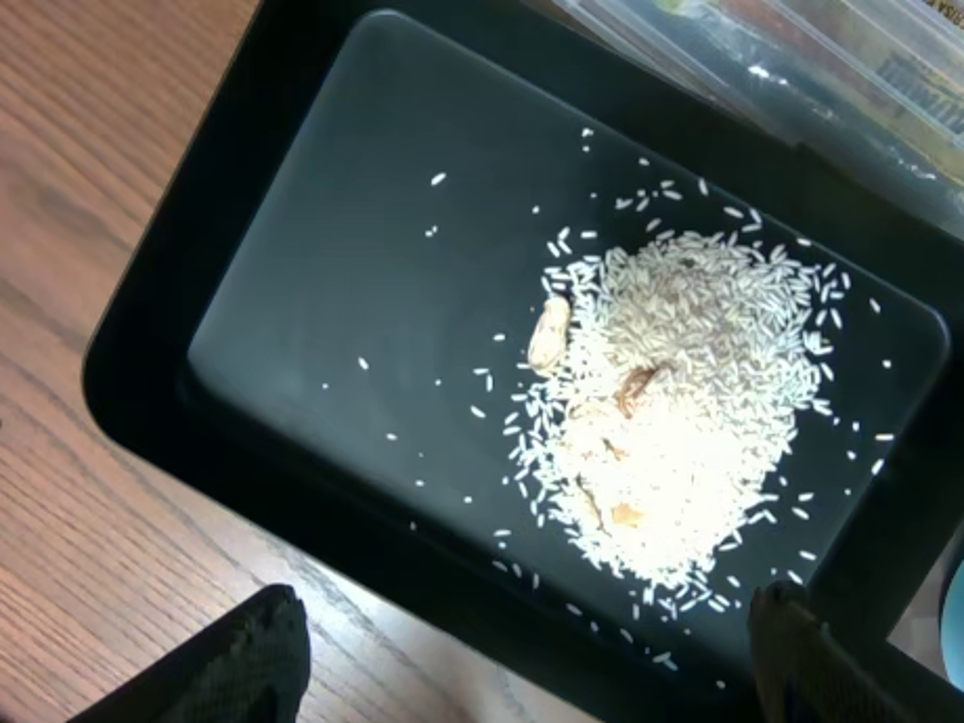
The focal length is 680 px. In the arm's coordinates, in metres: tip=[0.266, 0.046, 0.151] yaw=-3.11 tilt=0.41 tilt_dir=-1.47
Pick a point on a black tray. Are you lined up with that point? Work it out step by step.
Black tray: pixel (468, 91)
Going straight down, the gripper lands at: (533, 451)
Error right in the image ~ -0.025 m
Error up in the image ~ 0.131 m
Image right, in the arm's axes = (cos(yaw), sin(yaw)) = (cos(-3.11), sin(-3.11)) = (-1.000, -0.032)
Image up, in the arm's axes = (-sin(yaw), cos(yaw)) = (0.032, -1.000)
Move = error right * image right + error up * image up = -0.025 * (-1.000, -0.032) + 0.131 * (0.032, -1.000) = (0.029, -0.130) m
Goal = tip + move = (0.266, 0.046) + (0.029, -0.130) = (0.295, -0.084) m
Distance to move = sqrt(0.029**2 + (-0.130)**2) = 0.133 m
Lined up (within 0.02 m)? 0.133 >= 0.02, so no
